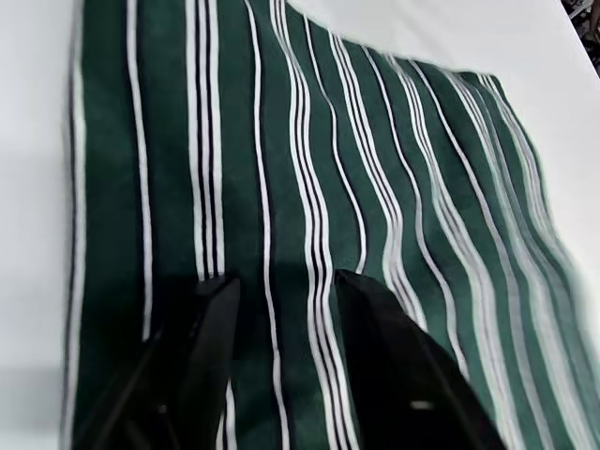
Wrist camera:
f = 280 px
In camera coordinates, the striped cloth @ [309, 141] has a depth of 0.137 meters.
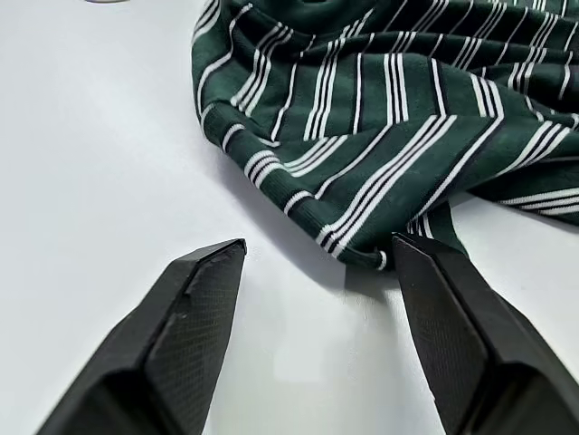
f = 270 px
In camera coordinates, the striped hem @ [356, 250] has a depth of 0.099 meters.
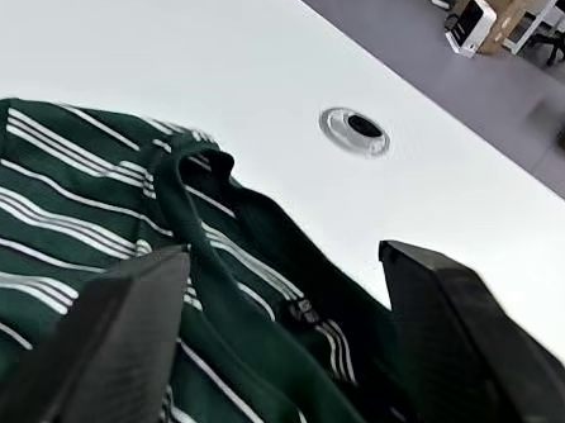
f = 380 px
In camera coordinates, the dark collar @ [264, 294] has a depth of 0.178 meters.
